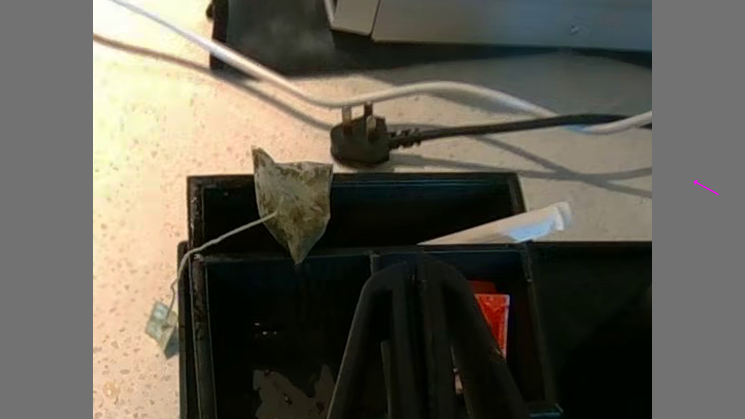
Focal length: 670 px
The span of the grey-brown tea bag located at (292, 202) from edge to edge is 3.0 centimetres.
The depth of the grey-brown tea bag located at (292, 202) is 27.2 centimetres.
